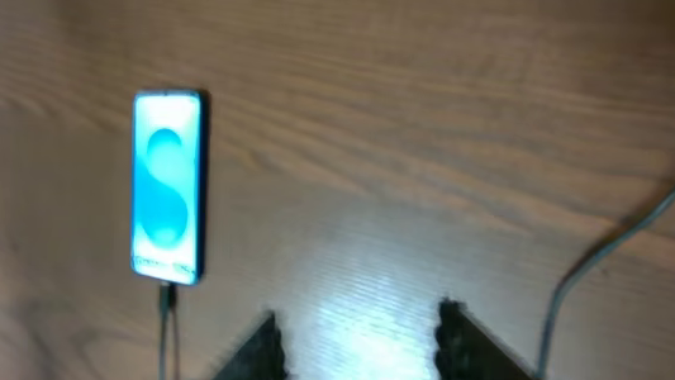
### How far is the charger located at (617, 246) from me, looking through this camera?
9.1 inches

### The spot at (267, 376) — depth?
2.9 inches

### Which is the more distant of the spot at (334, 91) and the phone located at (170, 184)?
The phone located at (170, 184)

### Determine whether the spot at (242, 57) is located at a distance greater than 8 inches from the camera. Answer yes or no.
Yes

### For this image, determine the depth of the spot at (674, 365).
8.8 inches

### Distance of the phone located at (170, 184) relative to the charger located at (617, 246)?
12.8 inches

